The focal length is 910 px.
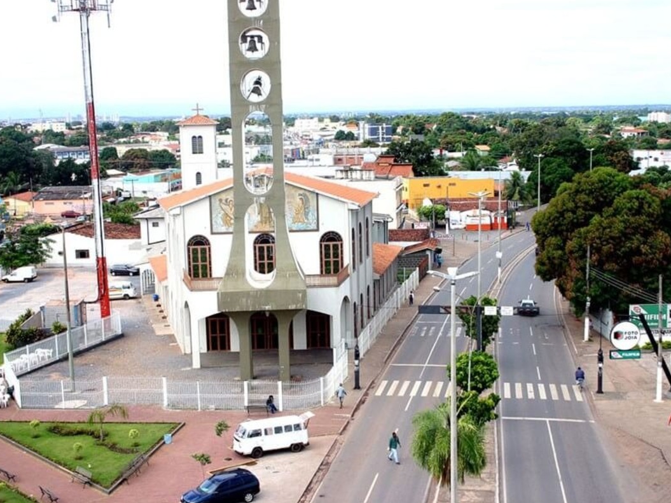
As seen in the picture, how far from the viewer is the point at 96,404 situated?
3879cm

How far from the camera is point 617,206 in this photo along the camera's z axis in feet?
163

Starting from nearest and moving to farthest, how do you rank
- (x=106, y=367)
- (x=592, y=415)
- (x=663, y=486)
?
(x=663, y=486) → (x=592, y=415) → (x=106, y=367)

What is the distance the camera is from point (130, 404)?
3868 cm

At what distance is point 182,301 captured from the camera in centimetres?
4763

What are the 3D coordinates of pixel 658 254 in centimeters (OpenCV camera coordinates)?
(1691, 17, 4748)

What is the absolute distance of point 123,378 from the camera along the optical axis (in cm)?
4078

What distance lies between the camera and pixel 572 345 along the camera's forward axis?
49.4m

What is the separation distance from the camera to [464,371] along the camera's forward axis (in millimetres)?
34541

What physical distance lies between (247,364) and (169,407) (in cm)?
460

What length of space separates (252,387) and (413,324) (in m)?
17.4

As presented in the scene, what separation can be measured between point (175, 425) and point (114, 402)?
168 inches

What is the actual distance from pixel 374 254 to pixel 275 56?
23.9 metres

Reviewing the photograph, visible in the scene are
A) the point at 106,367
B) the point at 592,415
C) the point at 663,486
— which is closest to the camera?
the point at 663,486

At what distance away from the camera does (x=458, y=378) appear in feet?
114

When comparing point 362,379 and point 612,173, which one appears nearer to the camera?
point 362,379

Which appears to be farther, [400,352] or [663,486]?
[400,352]

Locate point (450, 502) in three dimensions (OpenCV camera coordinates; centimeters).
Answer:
(347, 755, 2742)

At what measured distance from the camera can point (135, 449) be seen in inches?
1307

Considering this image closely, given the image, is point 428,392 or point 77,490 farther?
point 428,392

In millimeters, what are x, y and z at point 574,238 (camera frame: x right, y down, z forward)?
(13360, -746, 50746)

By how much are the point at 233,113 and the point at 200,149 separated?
85.1 ft

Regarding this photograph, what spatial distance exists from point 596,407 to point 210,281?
1872 cm
